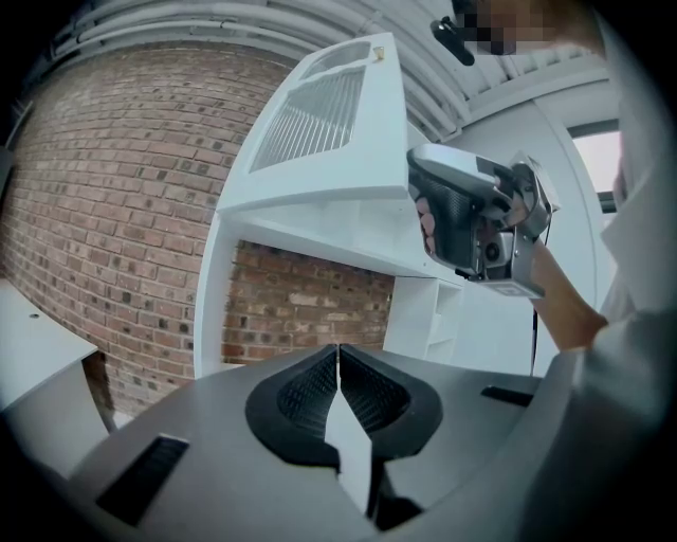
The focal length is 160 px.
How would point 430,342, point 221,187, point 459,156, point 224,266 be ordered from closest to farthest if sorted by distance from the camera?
1. point 459,156
2. point 224,266
3. point 221,187
4. point 430,342

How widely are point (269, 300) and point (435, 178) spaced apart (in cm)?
60.2

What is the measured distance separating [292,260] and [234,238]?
23.8 centimetres

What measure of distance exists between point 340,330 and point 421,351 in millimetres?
365

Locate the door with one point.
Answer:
(350, 139)

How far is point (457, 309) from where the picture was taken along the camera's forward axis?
67.7 centimetres

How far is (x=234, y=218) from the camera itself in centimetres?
26.0

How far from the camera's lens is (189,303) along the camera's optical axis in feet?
1.437

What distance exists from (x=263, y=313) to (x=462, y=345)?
3.053 ft

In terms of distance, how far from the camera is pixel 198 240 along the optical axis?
0.452 meters

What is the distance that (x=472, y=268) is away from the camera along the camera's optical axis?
13.9 cm

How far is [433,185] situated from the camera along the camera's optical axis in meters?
0.129

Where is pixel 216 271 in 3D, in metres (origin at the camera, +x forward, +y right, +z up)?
(0.286, -0.251, -0.008)

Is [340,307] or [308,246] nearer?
[308,246]

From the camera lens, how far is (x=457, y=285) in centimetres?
64.7

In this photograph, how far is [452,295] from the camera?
71.1 cm

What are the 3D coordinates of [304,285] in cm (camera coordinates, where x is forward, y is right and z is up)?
(63.5, -13.2, -7.2)

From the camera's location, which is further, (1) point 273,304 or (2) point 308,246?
(1) point 273,304
